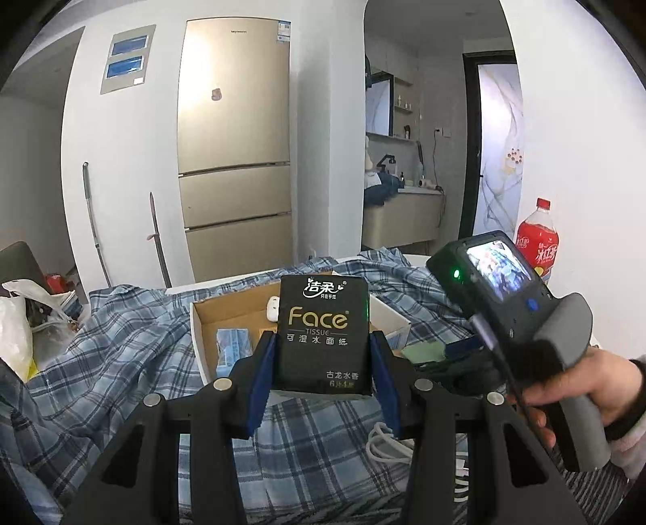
Sliding the beige fridge at pixel (234, 70) over to the cardboard box at pixel (243, 309) would move it in the image in this vertical direction: down.
the depth move for the black tissue pack to reach the beige fridge at pixel (234, 70), relative to the camera, is farther
the depth move for the cardboard box at pixel (243, 309) to reach the beige fridge at pixel (234, 70), relative to the camera, is farther
For the cardboard box at pixel (243, 309) versus the plaid cloth at pixel (306, 467) in the camera frame, the vertical direction is up.
The displacement taking the plaid cloth at pixel (306, 467) to the black tissue pack at pixel (324, 312), expressed in the camera's left/right, up/down and forward/back, is 1.4 cm to the right, 14.2 cm up and 4.0 cm back.
